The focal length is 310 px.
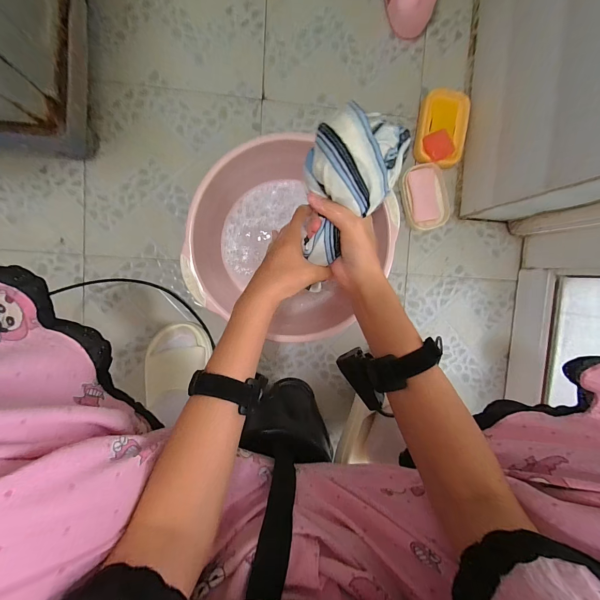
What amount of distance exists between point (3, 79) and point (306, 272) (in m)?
0.424

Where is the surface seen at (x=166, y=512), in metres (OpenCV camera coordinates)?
(-0.101, 0.160, 0.233)

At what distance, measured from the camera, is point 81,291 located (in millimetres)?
543

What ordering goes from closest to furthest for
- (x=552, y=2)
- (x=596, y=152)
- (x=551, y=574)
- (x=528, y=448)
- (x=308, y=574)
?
1. (x=551, y=574)
2. (x=308, y=574)
3. (x=528, y=448)
4. (x=596, y=152)
5. (x=552, y=2)

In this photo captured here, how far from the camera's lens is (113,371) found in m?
0.561

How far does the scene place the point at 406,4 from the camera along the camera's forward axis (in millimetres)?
521

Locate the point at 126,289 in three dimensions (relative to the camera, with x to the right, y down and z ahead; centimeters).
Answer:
(-31.3, -1.9, 55.5)

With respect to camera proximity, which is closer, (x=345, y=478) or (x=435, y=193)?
(x=345, y=478)

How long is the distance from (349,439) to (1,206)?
0.711 metres

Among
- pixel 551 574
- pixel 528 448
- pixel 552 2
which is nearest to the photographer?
pixel 551 574

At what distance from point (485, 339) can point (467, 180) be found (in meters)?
0.322

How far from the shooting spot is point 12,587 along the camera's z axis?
163 millimetres

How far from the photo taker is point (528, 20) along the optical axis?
0.459 m

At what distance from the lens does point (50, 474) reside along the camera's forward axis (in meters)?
0.189

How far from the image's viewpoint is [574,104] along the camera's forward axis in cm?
38.7

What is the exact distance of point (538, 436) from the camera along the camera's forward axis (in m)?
0.345

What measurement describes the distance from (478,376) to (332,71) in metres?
0.667

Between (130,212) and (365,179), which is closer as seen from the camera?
(365,179)

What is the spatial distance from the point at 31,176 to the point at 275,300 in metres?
0.517

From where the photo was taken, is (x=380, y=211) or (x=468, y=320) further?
(x=468, y=320)

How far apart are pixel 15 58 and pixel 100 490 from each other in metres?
0.493

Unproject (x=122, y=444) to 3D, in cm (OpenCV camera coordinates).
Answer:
(-14.4, 11.7, 25.0)

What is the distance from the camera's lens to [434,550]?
28.2cm
